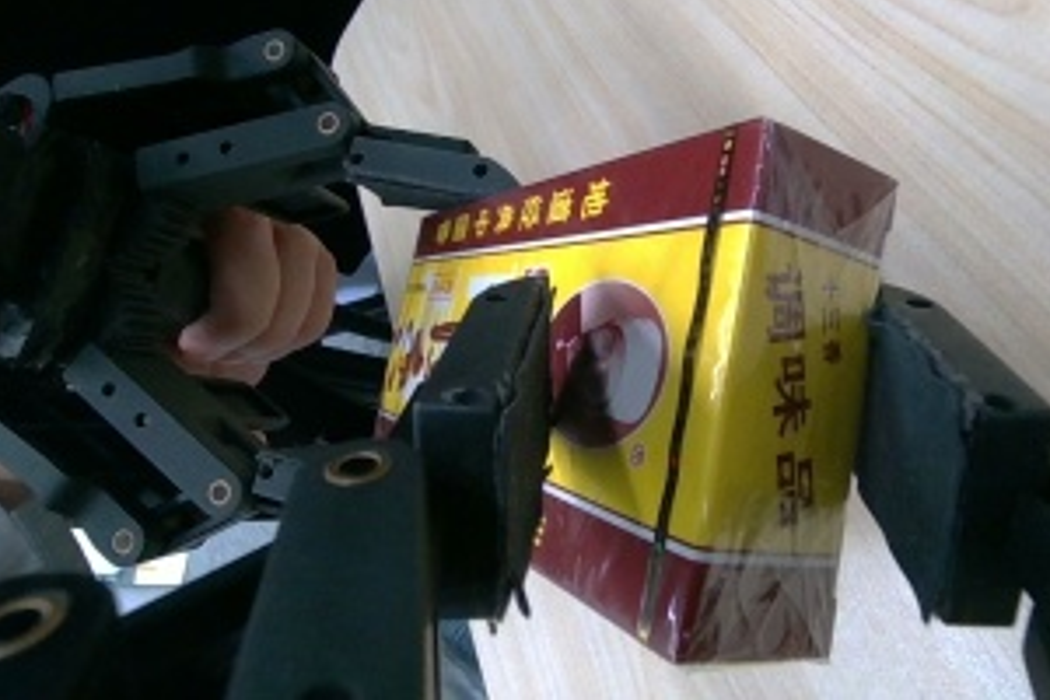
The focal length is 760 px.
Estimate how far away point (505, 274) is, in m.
0.127
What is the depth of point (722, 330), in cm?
7.6
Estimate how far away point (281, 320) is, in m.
0.223
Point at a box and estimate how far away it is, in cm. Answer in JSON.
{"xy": [708, 239], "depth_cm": 8.0}
